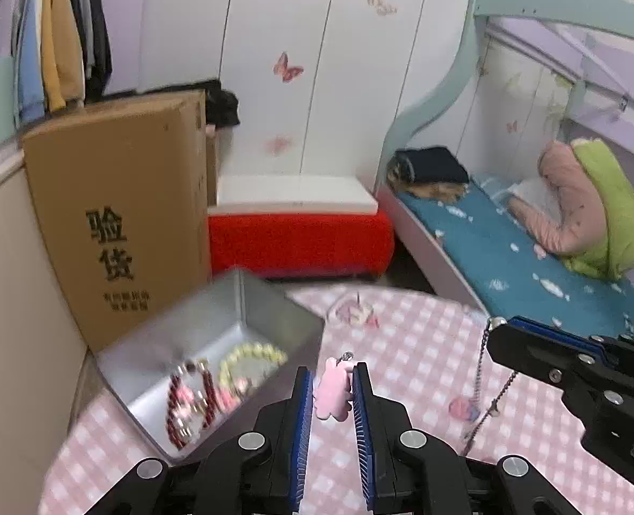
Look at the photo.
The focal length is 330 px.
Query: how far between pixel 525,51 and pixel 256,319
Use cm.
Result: 188.7 cm.
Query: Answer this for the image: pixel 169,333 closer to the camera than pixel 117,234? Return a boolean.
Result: True
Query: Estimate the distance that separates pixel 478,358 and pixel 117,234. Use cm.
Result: 80.7 cm.
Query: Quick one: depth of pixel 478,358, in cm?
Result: 30.1 cm.
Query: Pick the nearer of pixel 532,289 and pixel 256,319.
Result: Pixel 256,319.
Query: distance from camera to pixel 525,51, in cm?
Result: 123.3 cm.
